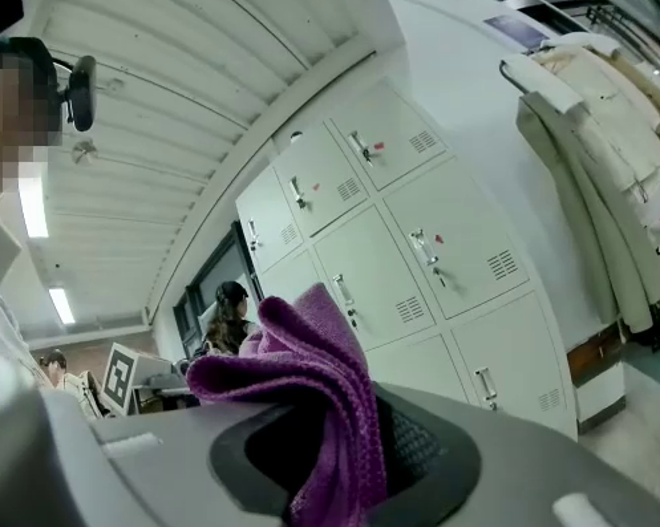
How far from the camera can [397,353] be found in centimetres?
56.1

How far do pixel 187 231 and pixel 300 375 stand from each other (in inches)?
110.66

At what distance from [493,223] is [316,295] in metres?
0.581

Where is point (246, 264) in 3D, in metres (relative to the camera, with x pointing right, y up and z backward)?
(-0.902, -0.005, -2.115)

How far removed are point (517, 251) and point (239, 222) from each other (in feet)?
8.200

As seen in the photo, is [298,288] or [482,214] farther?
[298,288]

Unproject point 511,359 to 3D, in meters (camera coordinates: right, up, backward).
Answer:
(0.504, -0.259, -0.388)

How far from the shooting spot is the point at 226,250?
2533 mm

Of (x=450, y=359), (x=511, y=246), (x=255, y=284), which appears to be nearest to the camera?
(x=511, y=246)

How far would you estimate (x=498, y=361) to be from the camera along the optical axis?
40.7cm

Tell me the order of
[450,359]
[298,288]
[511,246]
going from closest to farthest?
[511,246] → [450,359] → [298,288]

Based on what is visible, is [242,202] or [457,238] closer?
[457,238]

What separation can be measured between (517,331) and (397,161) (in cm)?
62.9

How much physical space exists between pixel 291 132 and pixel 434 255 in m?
1.598

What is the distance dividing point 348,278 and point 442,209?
0.366 m

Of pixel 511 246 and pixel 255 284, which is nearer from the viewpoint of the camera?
pixel 511 246

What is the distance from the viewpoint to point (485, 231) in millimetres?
461

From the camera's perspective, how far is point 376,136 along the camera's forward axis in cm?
64.6

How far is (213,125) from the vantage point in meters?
1.474

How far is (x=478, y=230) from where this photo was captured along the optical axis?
0.471m

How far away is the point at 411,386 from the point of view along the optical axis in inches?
20.79

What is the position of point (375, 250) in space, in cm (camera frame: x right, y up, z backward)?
(14.2, 4.4, -62.4)

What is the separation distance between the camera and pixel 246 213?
3.163ft
